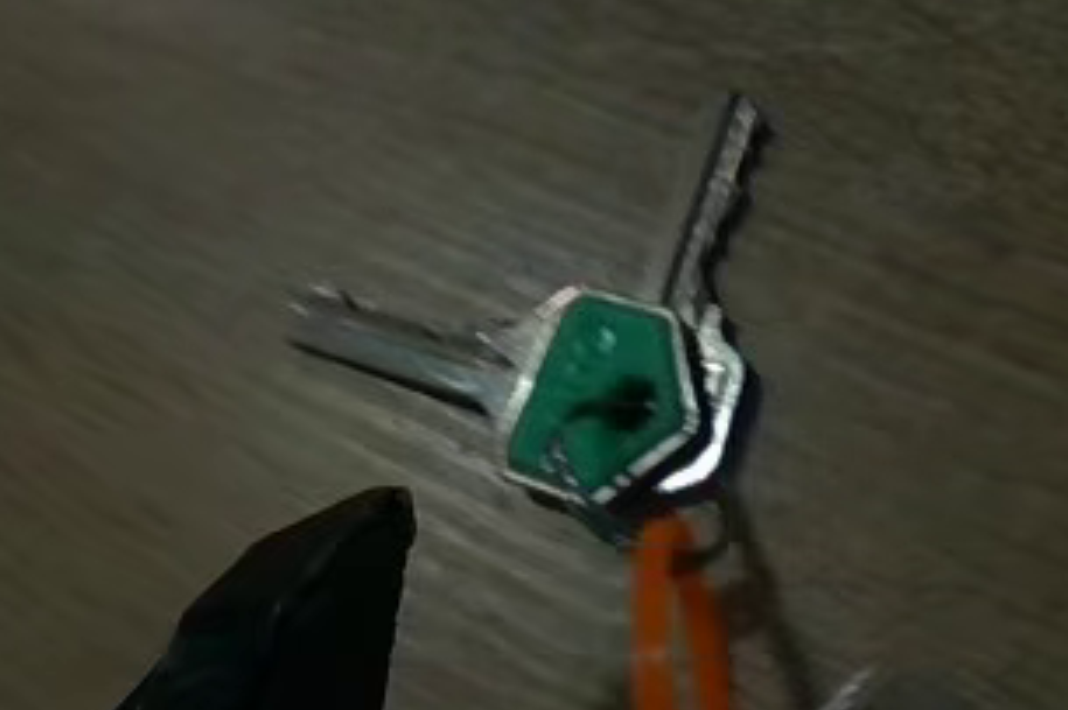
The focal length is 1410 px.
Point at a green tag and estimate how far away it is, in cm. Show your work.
Location: (607, 410)
Endpoints: (581, 497), (647, 306)
Apparent span = sqrt((647 - 581)^2 + (497 - 306)^2) = 202 px
Real span: about 2.1 cm
Depth = focal length * real span / apparent span = 1410 * 2.1 / 202 = 14.7 cm
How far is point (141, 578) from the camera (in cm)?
15.9
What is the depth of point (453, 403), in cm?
15.7
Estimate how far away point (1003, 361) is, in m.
0.141
